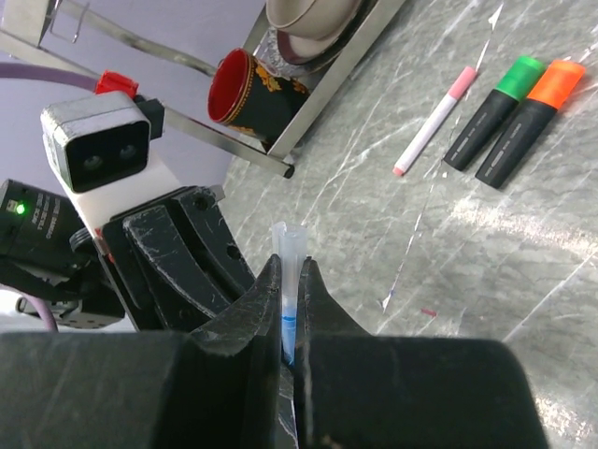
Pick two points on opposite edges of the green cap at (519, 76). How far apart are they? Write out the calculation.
Real span ≈ 2.4 cm
Edge pixels: (509, 69), (532, 86)
Apparent span = √((532 - 509)² + (86 - 69)²) = 29 px
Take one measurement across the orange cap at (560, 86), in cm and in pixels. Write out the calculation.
Real span ≈ 2.7 cm
Edge pixels: (543, 73), (571, 94)
Apparent span = √((571 - 543)² + (94 - 73)²) = 35 px
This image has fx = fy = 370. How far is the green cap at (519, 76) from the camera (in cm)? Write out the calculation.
Depth = focal length · real span / apparent span = 370 · 2.4 / 29 = 30.6 cm
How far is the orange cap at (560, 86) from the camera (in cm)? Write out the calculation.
Depth = focal length · real span / apparent span = 370 · 2.7 / 35 = 28.5 cm
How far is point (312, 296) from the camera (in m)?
0.100
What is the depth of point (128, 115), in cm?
17.6
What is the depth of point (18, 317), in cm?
29.7
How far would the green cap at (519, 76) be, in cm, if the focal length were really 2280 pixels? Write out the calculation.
Depth = focal length · real span / apparent span = 2280 · 2.4 / 29 = 188.7 cm
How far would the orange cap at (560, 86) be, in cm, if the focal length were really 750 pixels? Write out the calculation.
Depth = focal length · real span / apparent span = 750 · 2.7 / 35 = 57.9 cm
